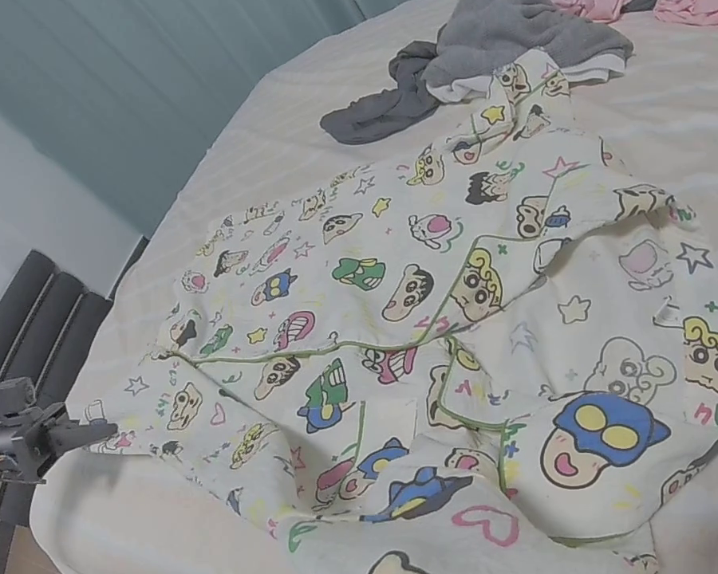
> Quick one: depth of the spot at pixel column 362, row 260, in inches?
around 15.2 inches
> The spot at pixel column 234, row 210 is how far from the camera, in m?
around 0.670 metres
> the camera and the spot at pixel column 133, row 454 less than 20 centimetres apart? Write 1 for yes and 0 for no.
0
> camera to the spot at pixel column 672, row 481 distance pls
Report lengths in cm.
around 13.5 centimetres
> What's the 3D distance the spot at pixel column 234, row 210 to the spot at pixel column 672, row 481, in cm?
around 66.2 centimetres
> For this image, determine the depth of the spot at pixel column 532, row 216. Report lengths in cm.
around 29.3 centimetres
